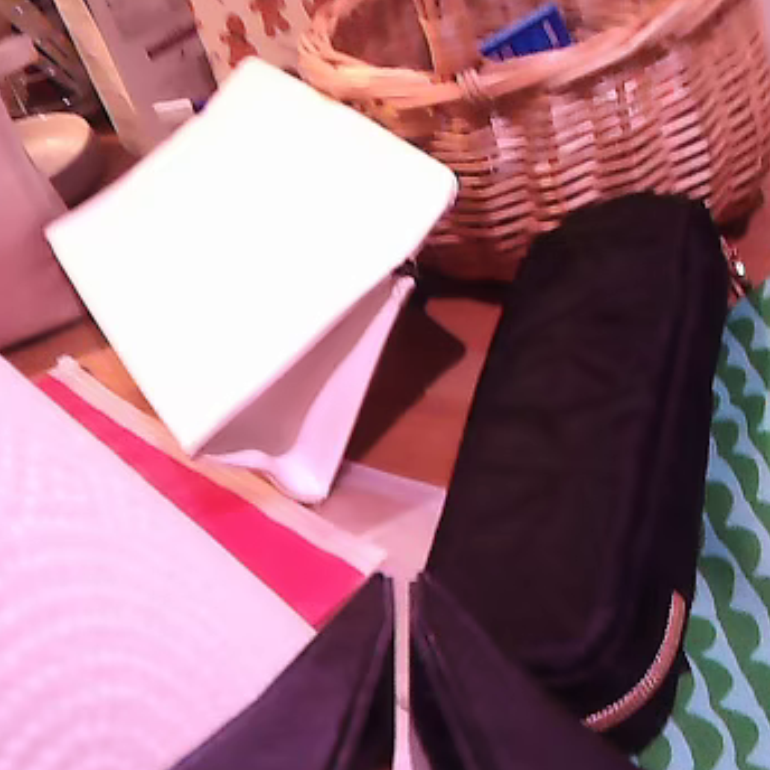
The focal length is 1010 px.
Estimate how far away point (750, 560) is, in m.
0.323
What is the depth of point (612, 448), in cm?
31.7
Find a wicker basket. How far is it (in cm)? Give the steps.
Location: (661, 95)
Edges: (301, 64), (766, 64)
Size in the image = 766 - 301 = 465 px
Physical size ≈ 20.7 cm
Depth = focal length × physical size / size in the image = 1010 × 20.7 / 465 = 45.0 cm
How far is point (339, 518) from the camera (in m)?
0.410
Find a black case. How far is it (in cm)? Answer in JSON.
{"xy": [571, 527], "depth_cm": 30.1}
